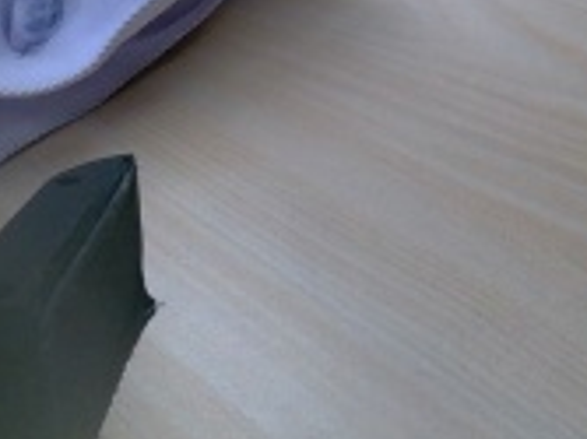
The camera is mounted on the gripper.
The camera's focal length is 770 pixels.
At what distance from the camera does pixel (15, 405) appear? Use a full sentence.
The distance between the camera and pixel (15, 405) comes out to 0.070 m.

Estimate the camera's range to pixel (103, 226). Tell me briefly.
The distance between the lens and pixel (103, 226) is 0.085 m.

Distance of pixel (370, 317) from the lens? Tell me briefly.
The depth at pixel (370, 317) is 0.179 m.

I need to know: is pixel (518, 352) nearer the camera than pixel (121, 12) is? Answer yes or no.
Yes.

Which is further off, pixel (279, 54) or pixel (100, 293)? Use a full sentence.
Of pixel (279, 54) and pixel (100, 293), the more distant from the viewpoint is pixel (279, 54).

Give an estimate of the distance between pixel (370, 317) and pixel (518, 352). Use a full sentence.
Measured in 3D, the distance from pixel (370, 317) to pixel (518, 352) is 0.034 m.

